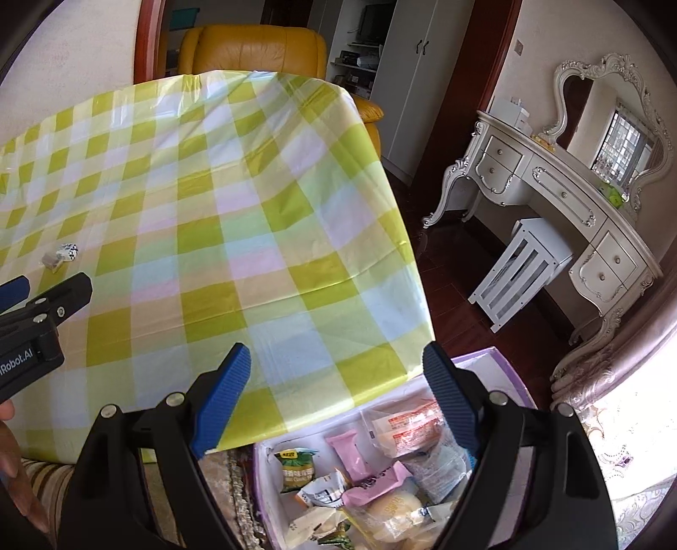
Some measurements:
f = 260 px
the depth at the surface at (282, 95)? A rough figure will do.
Looks like 14 inches.
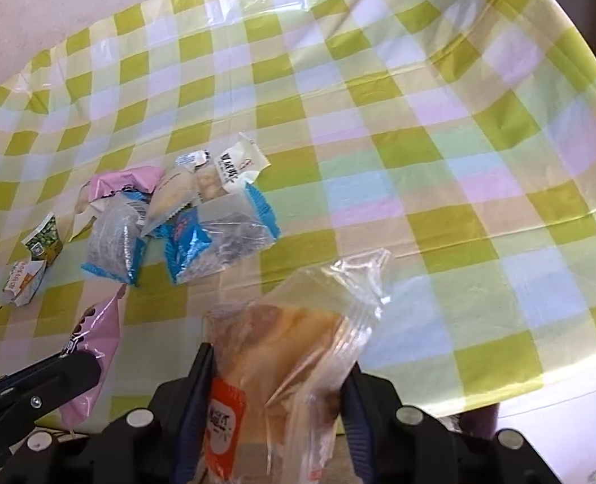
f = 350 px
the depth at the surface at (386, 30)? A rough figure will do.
Looks like 16 inches.
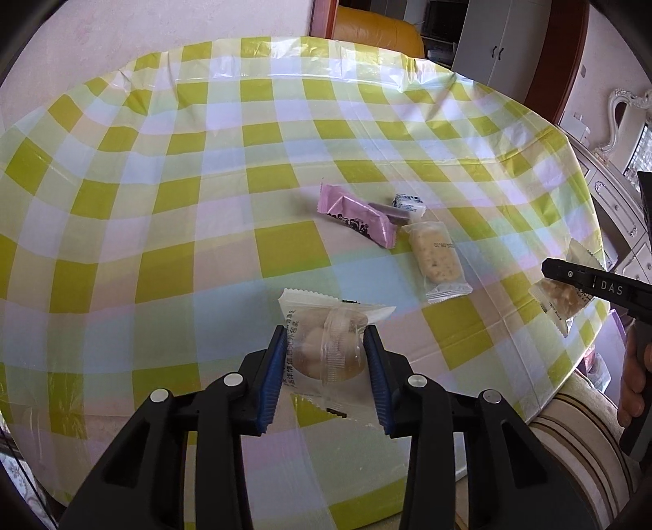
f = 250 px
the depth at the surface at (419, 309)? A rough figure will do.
Looks like 7 inches.
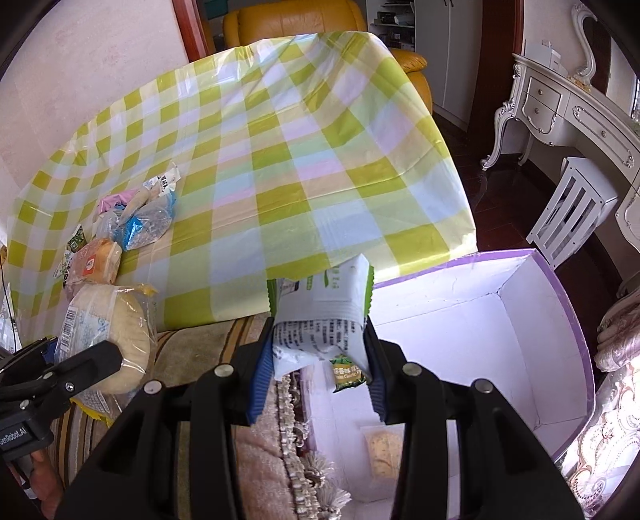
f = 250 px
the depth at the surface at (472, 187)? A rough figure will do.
Looks like 44 inches.
